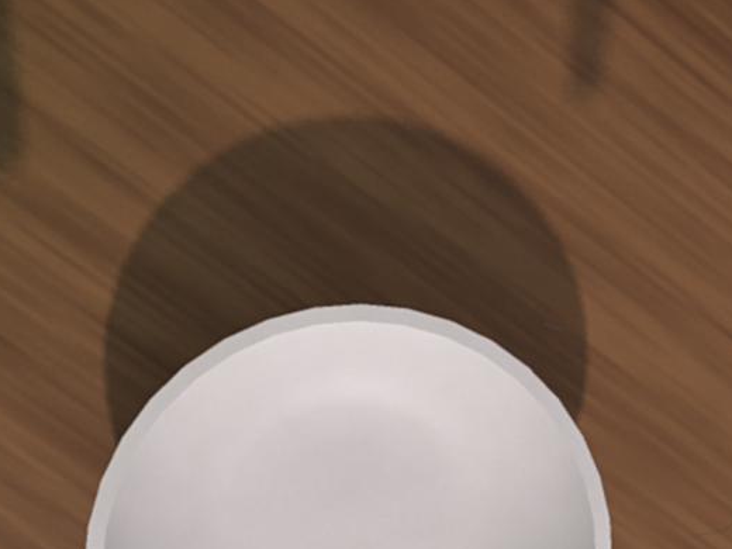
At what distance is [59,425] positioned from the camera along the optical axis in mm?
182

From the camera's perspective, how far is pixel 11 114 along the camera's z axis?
17.8 cm

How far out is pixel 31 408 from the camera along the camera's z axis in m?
0.181

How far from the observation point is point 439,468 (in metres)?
0.185

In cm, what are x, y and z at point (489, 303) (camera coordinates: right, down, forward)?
(2.6, 0.6, 18.9)

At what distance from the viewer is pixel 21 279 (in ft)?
0.590

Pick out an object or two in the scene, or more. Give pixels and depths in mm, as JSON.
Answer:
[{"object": "bowl", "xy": [351, 486], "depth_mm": 184}]

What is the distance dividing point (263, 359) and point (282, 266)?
0.023 metres

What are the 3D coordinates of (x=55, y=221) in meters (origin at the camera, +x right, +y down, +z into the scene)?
(-0.061, -0.010, 0.180)

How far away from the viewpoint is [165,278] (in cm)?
18.2

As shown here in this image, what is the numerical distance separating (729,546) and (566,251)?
0.246 ft

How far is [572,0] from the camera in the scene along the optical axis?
0.188m

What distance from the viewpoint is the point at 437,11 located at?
0.185 meters
